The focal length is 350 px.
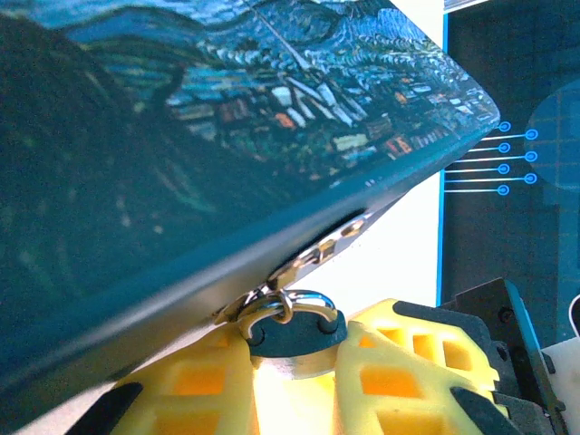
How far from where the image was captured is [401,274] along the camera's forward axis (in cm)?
46.5

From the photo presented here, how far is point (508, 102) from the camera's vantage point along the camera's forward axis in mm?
604

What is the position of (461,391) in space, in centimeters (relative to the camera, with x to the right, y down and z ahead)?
(3.0, 3.0, 6.0)

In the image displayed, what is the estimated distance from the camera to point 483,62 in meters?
0.631

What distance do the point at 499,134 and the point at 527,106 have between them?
59 mm

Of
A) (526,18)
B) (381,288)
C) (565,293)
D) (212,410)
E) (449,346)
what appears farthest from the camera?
(526,18)

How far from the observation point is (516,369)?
12.8 cm

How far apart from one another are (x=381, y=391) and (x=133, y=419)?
4.1 centimetres

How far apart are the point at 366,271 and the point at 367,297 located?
0.030 meters

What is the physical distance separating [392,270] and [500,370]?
327mm

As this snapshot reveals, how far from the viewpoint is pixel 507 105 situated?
605 mm

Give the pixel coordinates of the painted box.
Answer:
(181, 136)

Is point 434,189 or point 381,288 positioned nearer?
point 381,288

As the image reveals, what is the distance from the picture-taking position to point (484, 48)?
0.631 meters

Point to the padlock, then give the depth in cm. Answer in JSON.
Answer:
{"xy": [295, 332], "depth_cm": 7.6}

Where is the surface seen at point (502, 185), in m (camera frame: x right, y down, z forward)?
(0.368, -0.055, 0.605)

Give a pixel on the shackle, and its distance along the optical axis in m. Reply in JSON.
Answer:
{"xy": [288, 303], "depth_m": 0.070}

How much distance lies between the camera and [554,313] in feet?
1.820

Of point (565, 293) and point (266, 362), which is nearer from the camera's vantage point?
point (266, 362)

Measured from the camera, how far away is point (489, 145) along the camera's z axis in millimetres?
620
